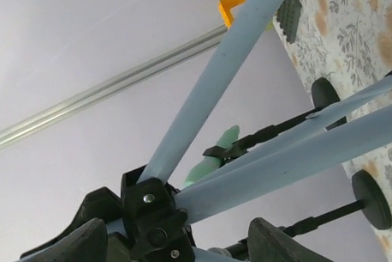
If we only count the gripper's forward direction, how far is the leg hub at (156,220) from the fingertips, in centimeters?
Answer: Approximately 2.5 centimeters.
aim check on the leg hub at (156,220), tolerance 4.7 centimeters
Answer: Yes.
